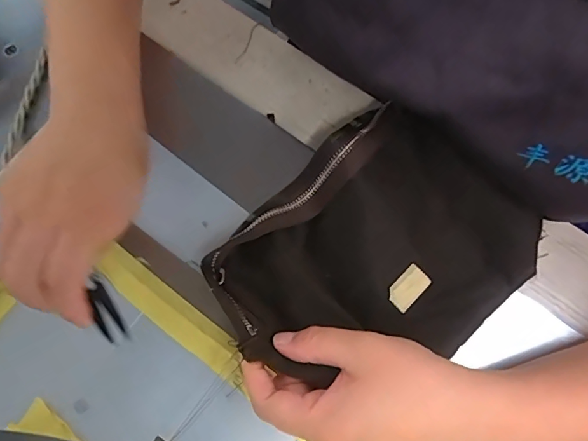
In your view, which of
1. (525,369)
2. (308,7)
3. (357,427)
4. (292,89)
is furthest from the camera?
(292,89)

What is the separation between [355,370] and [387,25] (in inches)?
7.55

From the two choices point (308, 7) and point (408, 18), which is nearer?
point (408, 18)

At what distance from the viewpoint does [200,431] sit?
0.925 feet

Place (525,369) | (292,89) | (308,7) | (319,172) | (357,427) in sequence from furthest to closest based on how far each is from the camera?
(292,89) → (319,172) → (308,7) → (525,369) → (357,427)

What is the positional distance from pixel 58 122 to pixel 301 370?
20.4 centimetres

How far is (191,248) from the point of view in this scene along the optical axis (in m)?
0.316

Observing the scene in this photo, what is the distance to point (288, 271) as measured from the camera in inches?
11.77

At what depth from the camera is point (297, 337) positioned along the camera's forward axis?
0.258 metres

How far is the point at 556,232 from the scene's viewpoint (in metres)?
0.327

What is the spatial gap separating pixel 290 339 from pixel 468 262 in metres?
0.137

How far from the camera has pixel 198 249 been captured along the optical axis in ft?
1.032

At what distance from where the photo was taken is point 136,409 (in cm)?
28.8

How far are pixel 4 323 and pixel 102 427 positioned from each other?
97 millimetres

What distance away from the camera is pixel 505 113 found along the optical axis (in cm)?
24.1

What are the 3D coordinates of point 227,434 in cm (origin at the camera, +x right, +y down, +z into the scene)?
(-4.3, 13.7, 28.3)

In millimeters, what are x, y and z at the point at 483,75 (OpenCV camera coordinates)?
(101, -78, 238)

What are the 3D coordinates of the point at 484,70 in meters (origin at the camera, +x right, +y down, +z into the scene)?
(0.102, -0.080, 0.237)

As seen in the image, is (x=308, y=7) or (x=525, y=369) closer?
(x=525, y=369)

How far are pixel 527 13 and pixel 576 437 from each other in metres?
0.213

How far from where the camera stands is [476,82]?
241mm

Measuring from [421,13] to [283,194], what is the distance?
14.4cm

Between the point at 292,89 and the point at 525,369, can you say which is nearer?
the point at 525,369
